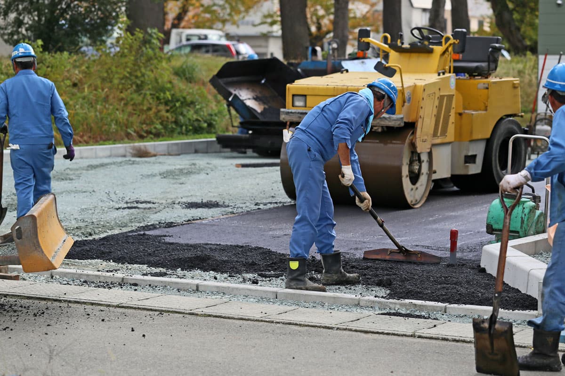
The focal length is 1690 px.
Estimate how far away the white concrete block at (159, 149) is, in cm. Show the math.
Edge pixels: (148, 148), (168, 148)
True size ≈ 39.1 cm
Size in pixels = 168 - 148 = 20 px
Distance from the camera = focal length × true size / size in pixels = 1690 × 39.1 / 20 = 3303.9 cm
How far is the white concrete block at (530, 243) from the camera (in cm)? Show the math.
Edge pixels: (508, 249), (548, 241)
True size ≈ 34.3 cm
Size in pixels = √((548 - 508)² + (249 - 241)²) = 41 px
Distance from the camera = focal length × true size / size in pixels = 1690 × 34.3 / 41 = 1413.8 cm
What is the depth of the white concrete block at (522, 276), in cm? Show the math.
Edge pixels: (506, 262), (541, 279)
True size ≈ 29.3 cm
Size in pixels = √((541 - 506)² + (279 - 262)²) = 39 px
Distance from the camera = focal length × true size / size in pixels = 1690 × 29.3 / 39 = 1269.7 cm
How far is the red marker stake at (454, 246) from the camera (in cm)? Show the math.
Edge pixels: (454, 228), (453, 264)
True size ≈ 30.3 cm
Size in pixels = √((454 - 453)² + (264 - 228)²) = 36 px
Distance from the camera = focal length × true size / size in pixels = 1690 × 30.3 / 36 = 1422.4 cm
